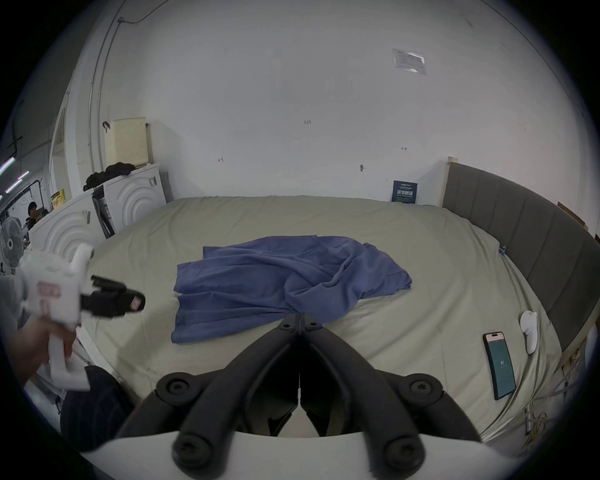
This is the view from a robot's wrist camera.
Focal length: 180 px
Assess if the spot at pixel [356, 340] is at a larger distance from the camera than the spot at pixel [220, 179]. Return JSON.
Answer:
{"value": false}
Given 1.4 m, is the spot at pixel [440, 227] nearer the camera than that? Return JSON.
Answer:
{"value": true}
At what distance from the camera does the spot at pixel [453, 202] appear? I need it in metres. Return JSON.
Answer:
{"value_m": 0.766}
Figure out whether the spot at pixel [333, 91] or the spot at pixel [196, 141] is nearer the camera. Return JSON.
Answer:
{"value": "spot at pixel [333, 91]"}
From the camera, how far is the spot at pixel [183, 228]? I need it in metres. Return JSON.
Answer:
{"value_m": 0.700}
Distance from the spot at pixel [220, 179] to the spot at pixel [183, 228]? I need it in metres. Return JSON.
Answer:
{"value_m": 0.648}
